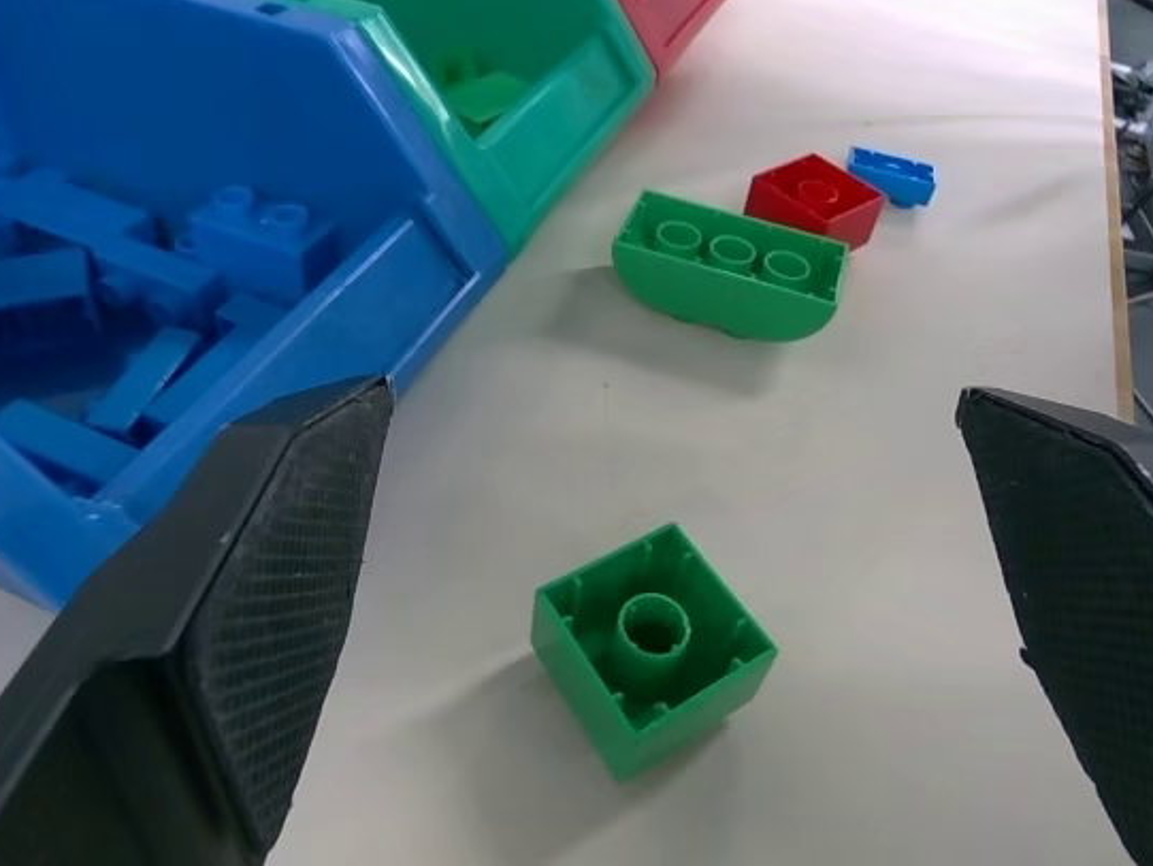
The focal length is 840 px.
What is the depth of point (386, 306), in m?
0.168
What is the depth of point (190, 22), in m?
0.179
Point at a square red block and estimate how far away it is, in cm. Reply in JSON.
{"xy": [810, 195], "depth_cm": 26.6}
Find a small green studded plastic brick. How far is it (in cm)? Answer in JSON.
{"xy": [644, 640], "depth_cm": 15.1}
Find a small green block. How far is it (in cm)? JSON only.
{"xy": [749, 278], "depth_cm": 22.0}
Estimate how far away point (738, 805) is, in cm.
14.6
